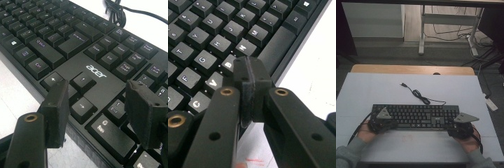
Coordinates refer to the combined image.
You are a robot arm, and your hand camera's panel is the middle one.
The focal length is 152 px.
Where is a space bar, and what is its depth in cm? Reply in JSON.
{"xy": [277, 43], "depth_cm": 12.7}
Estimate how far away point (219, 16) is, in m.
0.136
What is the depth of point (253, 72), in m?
0.090
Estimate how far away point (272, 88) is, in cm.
8.1
